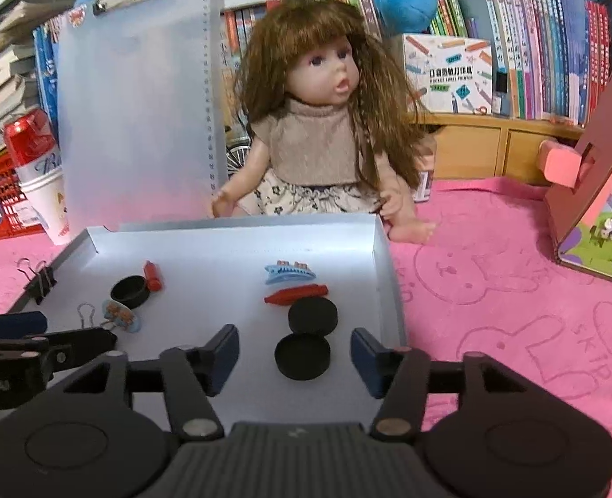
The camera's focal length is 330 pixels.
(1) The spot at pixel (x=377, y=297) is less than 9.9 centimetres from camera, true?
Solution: no
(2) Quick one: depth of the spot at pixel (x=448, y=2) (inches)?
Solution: 12.4 inches
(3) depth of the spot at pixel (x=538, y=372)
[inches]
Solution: 6.4 inches
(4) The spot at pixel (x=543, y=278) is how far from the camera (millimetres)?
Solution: 231 millimetres
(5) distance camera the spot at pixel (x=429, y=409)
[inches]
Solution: 6.1 inches
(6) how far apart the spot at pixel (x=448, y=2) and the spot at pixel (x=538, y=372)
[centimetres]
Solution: 43.2 centimetres
